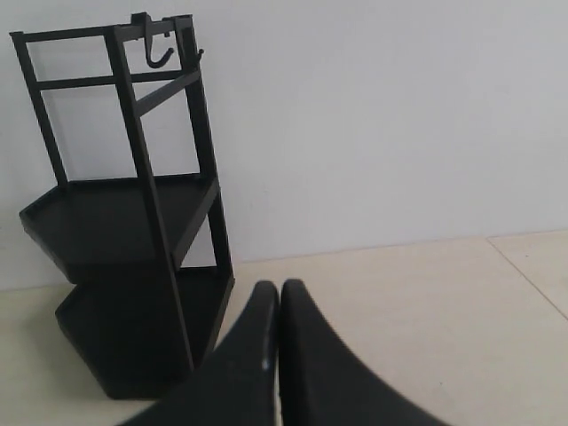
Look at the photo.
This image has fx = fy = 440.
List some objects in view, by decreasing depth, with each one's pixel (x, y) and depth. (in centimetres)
black metal rack: [147, 258], 41.9 cm
black hook: [143, 19], 38.4 cm

